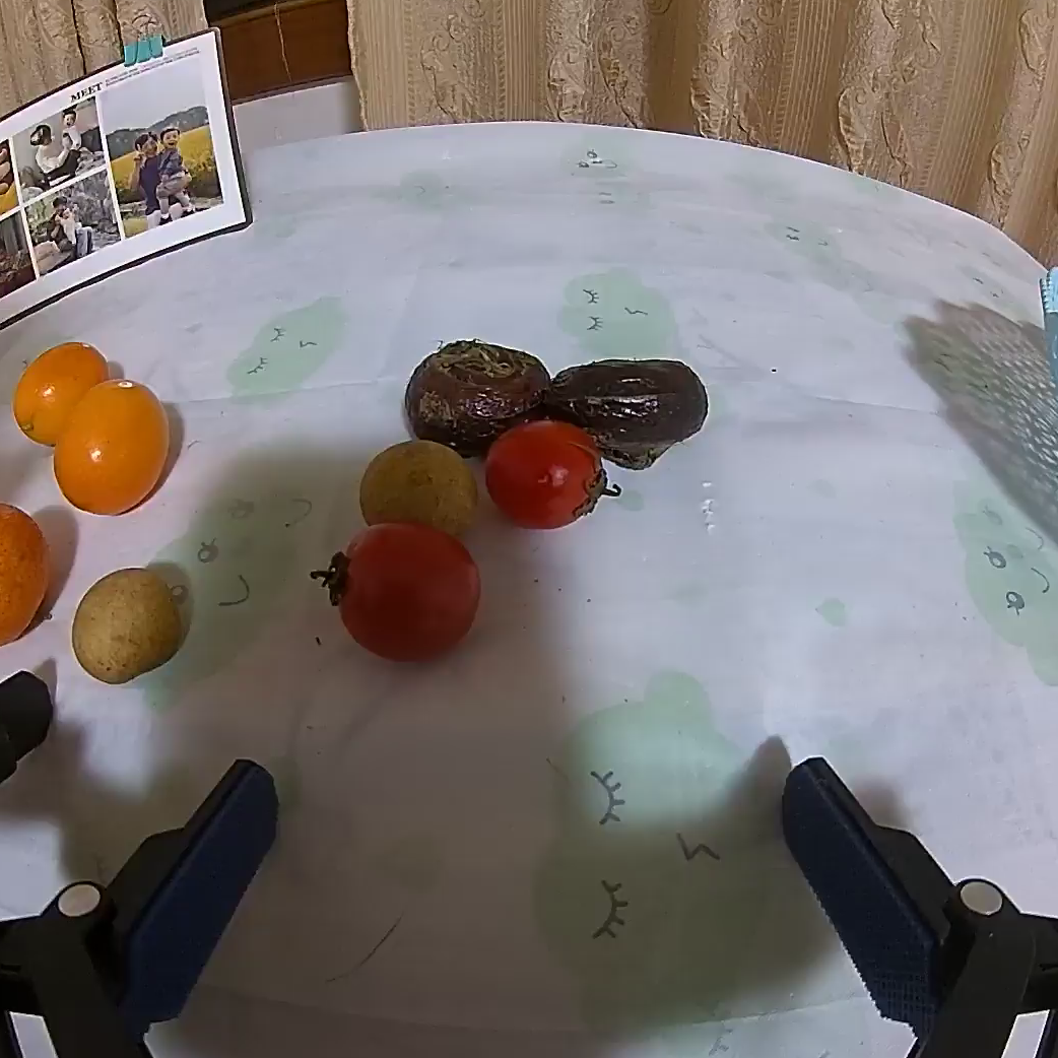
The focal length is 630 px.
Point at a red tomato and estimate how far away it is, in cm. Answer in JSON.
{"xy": [403, 585], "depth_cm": 11.7}
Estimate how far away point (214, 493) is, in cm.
16.4
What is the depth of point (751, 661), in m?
0.128
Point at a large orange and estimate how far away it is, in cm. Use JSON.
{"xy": [115, 439], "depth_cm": 14.3}
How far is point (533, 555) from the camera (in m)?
0.147
